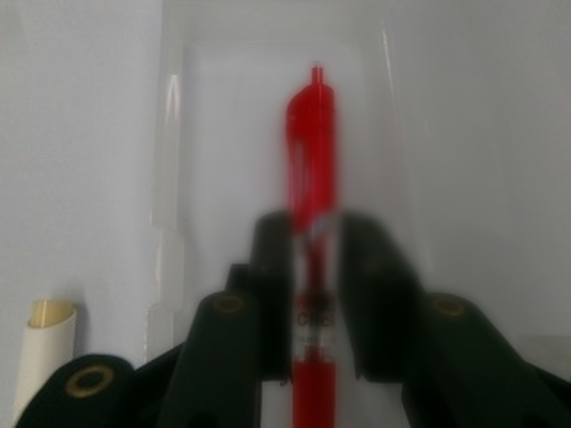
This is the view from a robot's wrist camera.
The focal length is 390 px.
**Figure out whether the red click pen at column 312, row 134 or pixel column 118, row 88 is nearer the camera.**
The red click pen at column 312, row 134

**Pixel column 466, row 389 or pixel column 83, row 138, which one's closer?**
Pixel column 466, row 389

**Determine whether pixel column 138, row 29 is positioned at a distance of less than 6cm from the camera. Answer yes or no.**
No

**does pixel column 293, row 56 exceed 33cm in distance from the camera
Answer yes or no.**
No

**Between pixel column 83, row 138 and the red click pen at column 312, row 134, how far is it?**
8.2cm

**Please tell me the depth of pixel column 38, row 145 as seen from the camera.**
12.9cm

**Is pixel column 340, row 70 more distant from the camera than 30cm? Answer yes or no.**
No

